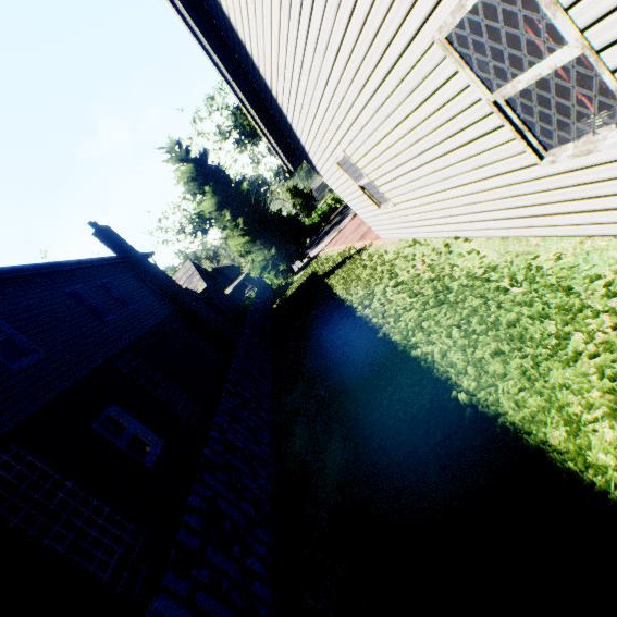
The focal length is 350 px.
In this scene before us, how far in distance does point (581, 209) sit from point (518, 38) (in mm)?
1675

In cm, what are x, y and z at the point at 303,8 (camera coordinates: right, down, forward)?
(-6, -360, 404)

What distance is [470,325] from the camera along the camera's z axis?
4040 mm

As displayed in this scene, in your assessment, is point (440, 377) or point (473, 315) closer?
point (440, 377)

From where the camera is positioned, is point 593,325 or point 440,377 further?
point 440,377

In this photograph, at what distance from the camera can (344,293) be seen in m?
8.72

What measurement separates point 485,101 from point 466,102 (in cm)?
26

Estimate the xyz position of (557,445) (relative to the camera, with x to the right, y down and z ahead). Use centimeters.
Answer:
(172, 94, 247)

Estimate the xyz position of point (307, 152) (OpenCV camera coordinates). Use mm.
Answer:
(-27, -4038, 8875)

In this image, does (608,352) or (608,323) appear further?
(608,323)

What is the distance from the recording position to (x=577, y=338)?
2.95 meters

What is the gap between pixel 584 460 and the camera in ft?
7.45

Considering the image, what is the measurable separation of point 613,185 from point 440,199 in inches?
106

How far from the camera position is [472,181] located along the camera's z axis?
4408mm

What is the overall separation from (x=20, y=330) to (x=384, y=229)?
9254 millimetres

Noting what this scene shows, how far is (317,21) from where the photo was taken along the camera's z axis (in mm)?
4051

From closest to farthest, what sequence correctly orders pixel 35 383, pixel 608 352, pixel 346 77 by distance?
pixel 608 352, pixel 346 77, pixel 35 383

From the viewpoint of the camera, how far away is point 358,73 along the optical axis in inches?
170

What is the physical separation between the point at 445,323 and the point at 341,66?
3.61m

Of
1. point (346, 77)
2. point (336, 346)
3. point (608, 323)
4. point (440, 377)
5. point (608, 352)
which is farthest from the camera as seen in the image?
point (336, 346)

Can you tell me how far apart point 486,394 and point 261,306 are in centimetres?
1325

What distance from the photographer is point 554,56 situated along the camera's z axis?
240cm

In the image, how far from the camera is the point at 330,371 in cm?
604
